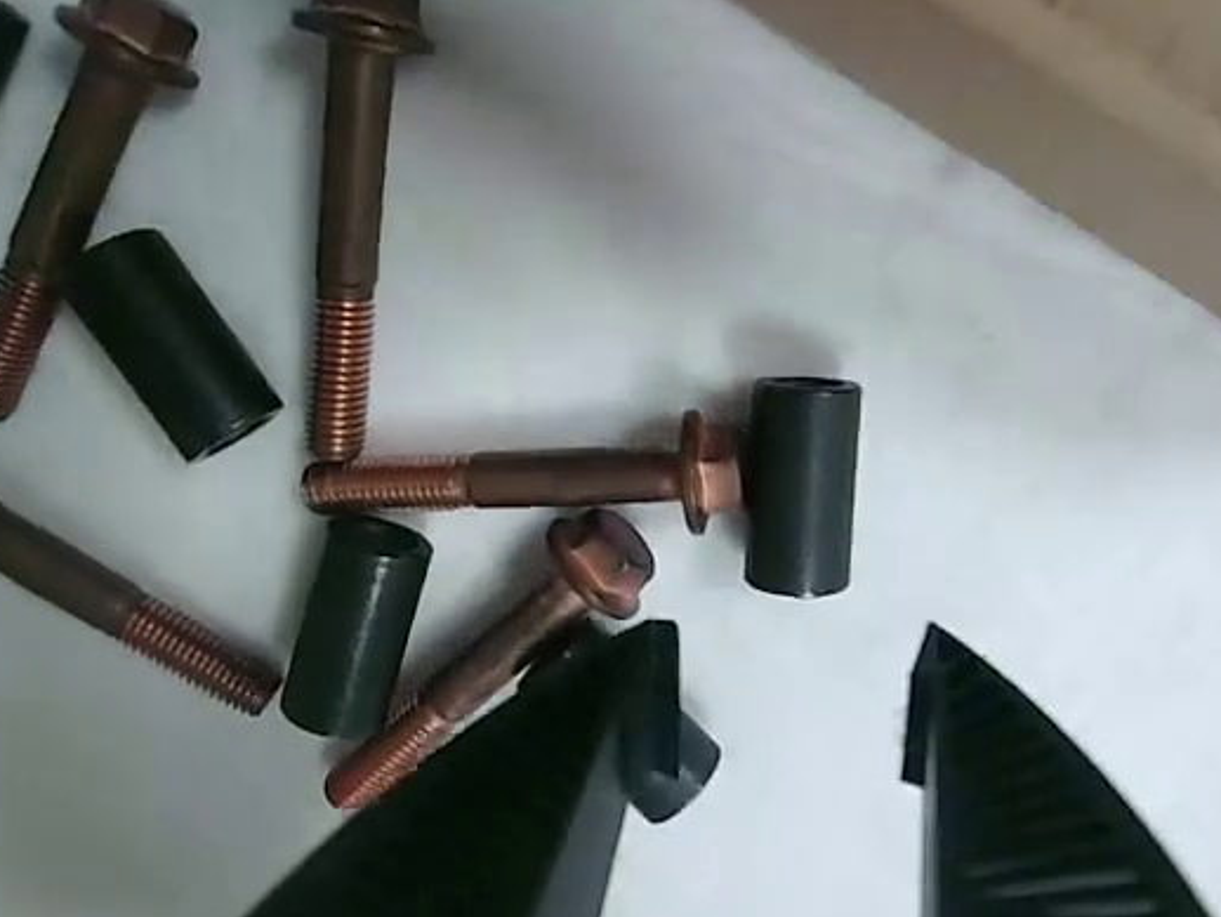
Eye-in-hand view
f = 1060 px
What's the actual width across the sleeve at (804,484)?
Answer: 0.7 inches.
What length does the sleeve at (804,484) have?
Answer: 1.4 inches.
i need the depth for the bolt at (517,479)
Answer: 6.9 inches.
